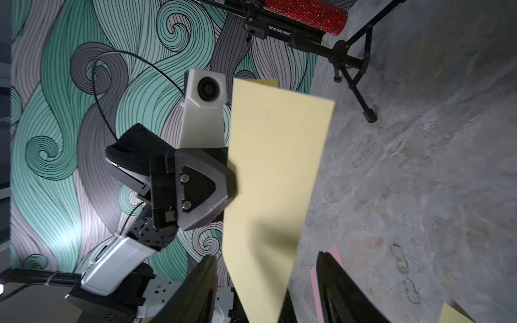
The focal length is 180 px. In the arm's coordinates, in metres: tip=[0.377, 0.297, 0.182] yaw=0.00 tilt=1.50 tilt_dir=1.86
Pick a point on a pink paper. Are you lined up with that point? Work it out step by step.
Pink paper: at (315, 279)
Spot straight below the gripper: (515, 291)
Error right in the image ≈ 0.019 m (measured in the arm's xy plane; from this camera angle, the point appears left of the landing spot)
Error up in the image ≈ -0.011 m (measured in the arm's xy plane; from this camera angle, the point appears above the landing spot)
Image right, in the arm's axes = (cos(yaw), sin(yaw)) = (cos(0.00), sin(0.00)) = (1.000, 0.000)
Image up, in the arm's axes = (-sin(yaw), cos(yaw)) = (0.000, 1.000)
Move = error right × image right + error up × image up = 0.019 × (1.000, 0.000) + (-0.011) × (0.000, 1.000) = (0.019, -0.011) m
Target = tip + move = (0.377, 0.297) + (0.019, -0.011) = (0.396, 0.286) m
Length of the move = √(0.019² + (-0.011)²) = 0.022 m
Lined up (within 0.02 m)? 0.022 ≥ 0.02, so no
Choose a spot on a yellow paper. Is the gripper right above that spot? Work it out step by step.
Yellow paper: at (280, 120)
Spot straight below the gripper: (515, 291)
Error right in the image ≈ 0.063 m (measured in the arm's xy plane; from this camera angle, the point appears left of the landing spot)
Error up in the image ≈ 0.027 m
Image right, in the arm's axes = (cos(yaw), sin(yaw)) = (cos(0.00), sin(0.00)) = (1.000, 0.000)
Image up, in the arm's axes = (-sin(yaw), cos(yaw)) = (0.000, 1.000)
Move = error right × image right + error up × image up = 0.063 × (1.000, 0.000) + 0.027 × (0.000, 1.000) = (0.063, 0.027) m
Target = tip + move = (0.377, 0.297) + (0.063, 0.027) = (0.440, 0.324) m
Length of the move = √(0.063² + 0.027²) = 0.069 m
Lined up (within 0.02 m)? 0.069 ≥ 0.02, so no
